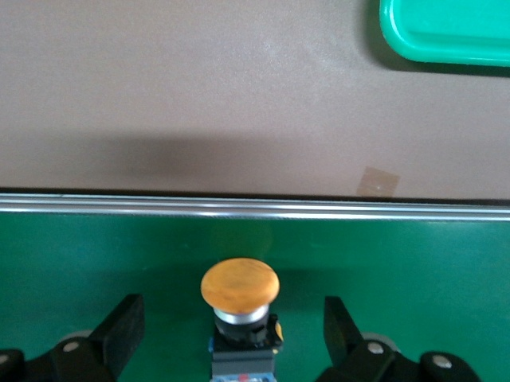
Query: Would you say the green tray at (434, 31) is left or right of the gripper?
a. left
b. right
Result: b
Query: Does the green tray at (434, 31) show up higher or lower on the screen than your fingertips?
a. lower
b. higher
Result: b
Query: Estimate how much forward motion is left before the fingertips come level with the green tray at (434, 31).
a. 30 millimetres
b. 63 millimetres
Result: b
